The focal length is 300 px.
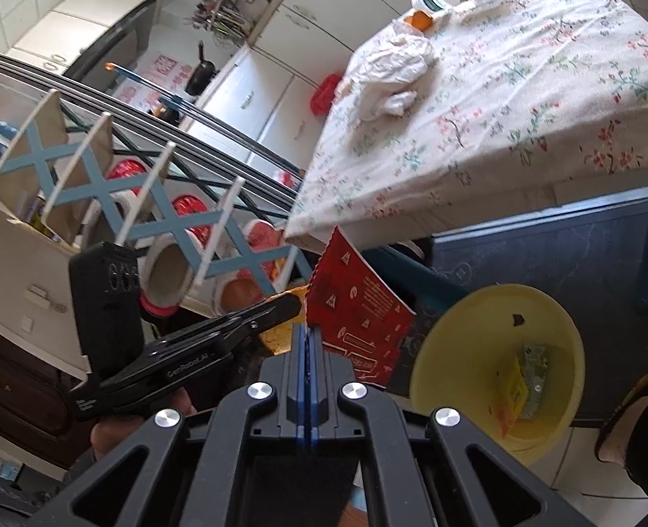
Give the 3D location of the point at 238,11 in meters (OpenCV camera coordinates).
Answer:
(-0.548, -1.708, 1.385)

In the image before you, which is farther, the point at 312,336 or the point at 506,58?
the point at 506,58

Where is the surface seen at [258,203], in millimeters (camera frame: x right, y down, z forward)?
(-182, -167, 797)

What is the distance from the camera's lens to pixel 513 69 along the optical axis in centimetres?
16.3

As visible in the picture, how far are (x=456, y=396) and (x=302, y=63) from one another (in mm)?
1729

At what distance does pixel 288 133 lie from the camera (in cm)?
143.8

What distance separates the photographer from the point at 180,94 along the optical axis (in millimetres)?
1590

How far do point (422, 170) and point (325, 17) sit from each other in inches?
56.80

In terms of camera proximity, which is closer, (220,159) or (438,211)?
(438,211)

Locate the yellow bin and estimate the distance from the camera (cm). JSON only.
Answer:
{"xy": [494, 348], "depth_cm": 40.3}

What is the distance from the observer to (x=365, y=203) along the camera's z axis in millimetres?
274

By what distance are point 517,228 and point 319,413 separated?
25.18 inches

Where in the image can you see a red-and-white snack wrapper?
(355, 319)

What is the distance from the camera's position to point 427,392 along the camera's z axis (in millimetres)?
337

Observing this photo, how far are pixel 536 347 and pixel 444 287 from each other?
21.4 cm

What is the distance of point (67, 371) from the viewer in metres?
1.10

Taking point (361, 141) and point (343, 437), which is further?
point (361, 141)

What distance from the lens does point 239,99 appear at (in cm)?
129.4

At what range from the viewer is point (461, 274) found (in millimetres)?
630
